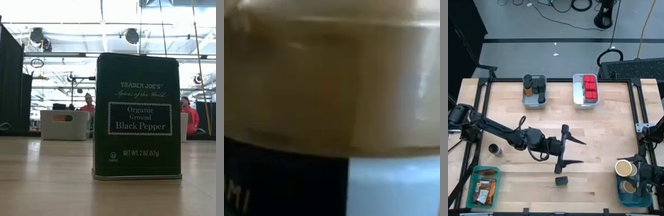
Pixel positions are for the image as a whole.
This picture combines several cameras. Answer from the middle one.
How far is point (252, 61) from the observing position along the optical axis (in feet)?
0.183

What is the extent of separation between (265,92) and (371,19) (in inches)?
0.76

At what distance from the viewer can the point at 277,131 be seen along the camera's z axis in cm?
5.6

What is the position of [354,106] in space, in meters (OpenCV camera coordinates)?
(0.003, 0.000, 0.054)

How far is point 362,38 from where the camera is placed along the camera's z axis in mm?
53

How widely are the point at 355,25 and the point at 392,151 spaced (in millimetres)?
20

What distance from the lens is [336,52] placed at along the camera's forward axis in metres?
0.053

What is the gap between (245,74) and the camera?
5.7 cm

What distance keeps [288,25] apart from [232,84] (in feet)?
0.046

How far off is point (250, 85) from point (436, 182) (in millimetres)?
34

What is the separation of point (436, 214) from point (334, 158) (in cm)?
2.0

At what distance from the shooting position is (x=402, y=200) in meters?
0.056

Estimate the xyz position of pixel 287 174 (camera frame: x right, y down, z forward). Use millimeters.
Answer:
(-7, 11, 55)

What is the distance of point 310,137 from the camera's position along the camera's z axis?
5.5 cm

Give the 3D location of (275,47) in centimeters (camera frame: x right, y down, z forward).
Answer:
(-0.9, -0.9, 5.4)

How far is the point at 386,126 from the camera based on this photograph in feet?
0.181

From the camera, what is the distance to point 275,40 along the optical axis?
5.4cm
